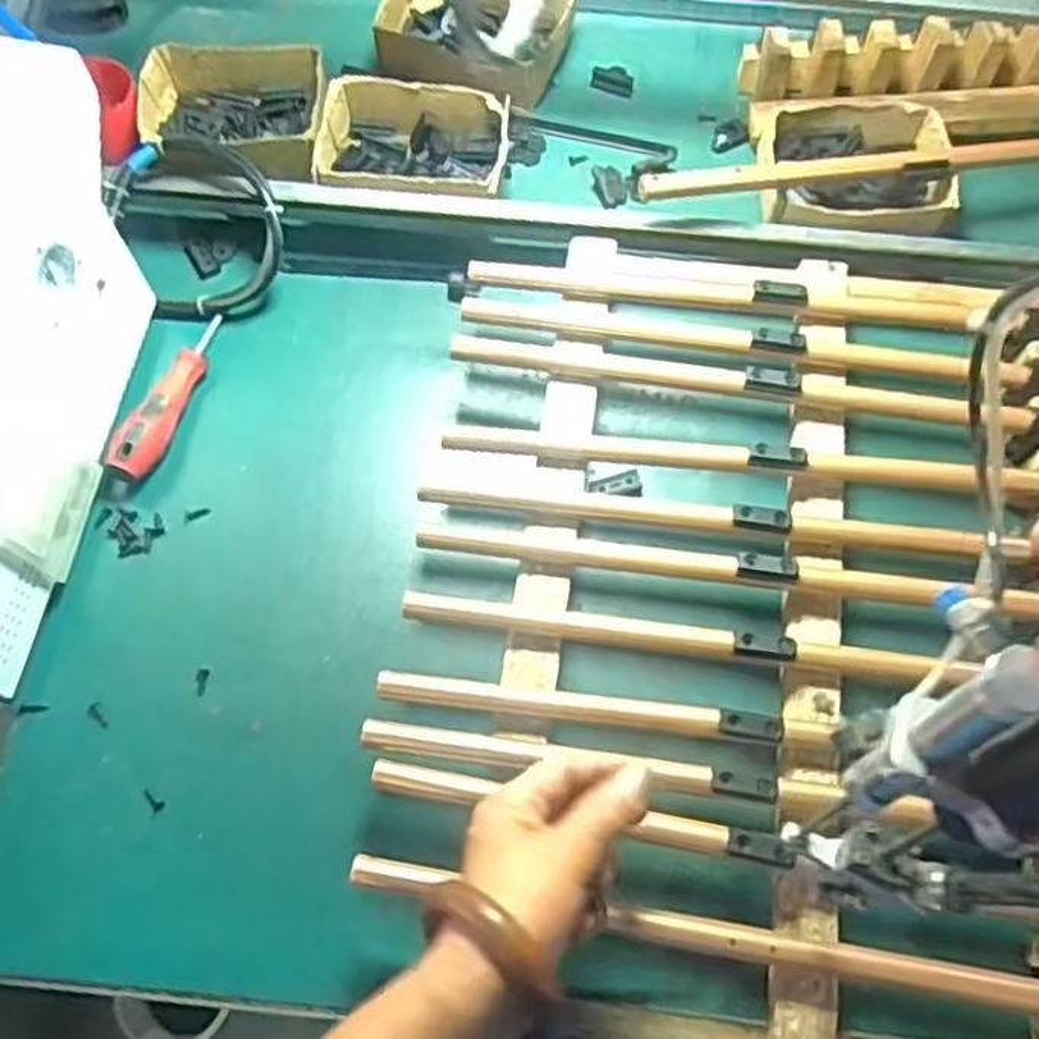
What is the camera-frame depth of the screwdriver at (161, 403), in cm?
65.2
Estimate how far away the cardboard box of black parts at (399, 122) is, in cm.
71.6
